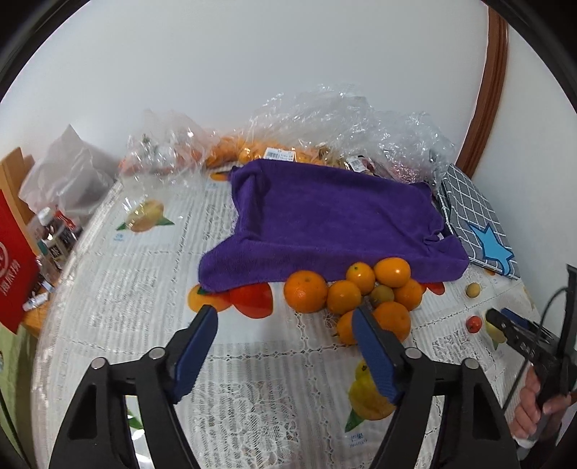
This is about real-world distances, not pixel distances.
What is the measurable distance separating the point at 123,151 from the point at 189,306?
19.35 inches

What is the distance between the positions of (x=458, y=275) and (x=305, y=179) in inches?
11.60

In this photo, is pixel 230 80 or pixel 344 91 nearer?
pixel 230 80

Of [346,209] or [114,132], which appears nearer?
[346,209]

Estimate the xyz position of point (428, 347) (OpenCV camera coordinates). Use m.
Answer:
(0.160, 0.108, 0.191)

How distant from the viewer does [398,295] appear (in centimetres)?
21.2

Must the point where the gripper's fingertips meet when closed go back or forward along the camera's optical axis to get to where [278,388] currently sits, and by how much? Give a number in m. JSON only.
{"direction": "forward", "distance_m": 0.024}

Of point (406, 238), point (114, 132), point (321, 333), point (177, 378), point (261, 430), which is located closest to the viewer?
point (177, 378)

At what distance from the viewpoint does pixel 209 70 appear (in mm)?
335

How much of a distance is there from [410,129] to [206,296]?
17.74 inches

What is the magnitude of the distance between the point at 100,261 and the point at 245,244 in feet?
0.634

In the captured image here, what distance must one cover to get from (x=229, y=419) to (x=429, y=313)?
246 mm

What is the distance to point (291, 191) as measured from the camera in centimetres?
35.2

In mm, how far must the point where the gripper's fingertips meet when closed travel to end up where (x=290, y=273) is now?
97

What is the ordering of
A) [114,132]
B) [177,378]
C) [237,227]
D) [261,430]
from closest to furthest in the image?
[177,378] → [261,430] → [237,227] → [114,132]

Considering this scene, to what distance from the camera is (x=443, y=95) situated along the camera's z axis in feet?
1.307

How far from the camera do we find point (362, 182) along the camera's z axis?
0.378m

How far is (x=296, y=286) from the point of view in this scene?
0.199 meters

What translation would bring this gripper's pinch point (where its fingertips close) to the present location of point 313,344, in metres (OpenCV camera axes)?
(0.025, 0.050, 0.055)

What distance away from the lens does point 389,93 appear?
0.410m

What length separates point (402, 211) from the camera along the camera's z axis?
1.206 ft

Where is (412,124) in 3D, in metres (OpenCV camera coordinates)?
(0.240, -0.237, 0.321)

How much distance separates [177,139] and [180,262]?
0.222 m

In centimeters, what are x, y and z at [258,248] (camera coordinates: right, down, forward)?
(-2.5, -0.1, 21.0)

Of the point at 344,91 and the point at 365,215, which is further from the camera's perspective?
the point at 344,91

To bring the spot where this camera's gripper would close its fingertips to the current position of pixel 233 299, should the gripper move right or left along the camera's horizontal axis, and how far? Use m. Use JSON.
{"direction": "left", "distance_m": 0.050}

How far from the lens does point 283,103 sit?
383mm
